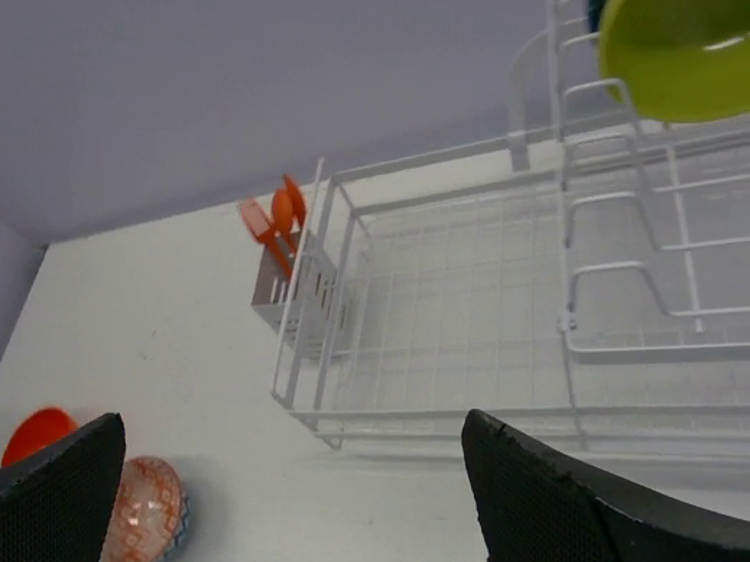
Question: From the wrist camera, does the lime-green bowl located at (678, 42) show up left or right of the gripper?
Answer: right

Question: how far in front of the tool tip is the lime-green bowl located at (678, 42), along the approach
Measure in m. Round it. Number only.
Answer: 0.21

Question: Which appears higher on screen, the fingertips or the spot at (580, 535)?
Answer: the fingertips

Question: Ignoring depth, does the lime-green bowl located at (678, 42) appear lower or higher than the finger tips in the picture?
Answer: higher

